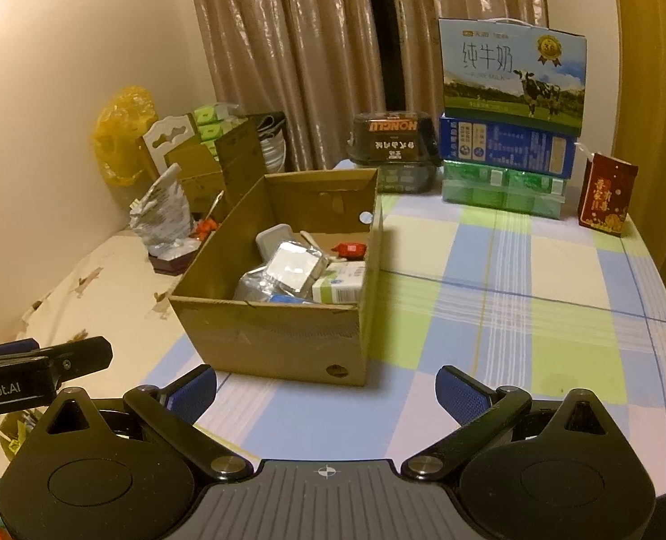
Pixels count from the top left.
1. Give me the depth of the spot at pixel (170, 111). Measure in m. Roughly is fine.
1.64 m.
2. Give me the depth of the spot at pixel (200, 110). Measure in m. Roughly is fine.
1.36 m.
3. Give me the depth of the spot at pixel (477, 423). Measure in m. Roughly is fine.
0.07 m.
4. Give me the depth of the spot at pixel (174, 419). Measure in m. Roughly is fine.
0.07 m.
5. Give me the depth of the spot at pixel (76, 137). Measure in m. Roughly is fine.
1.15 m.
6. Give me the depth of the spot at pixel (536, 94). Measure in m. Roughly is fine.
0.46 m.
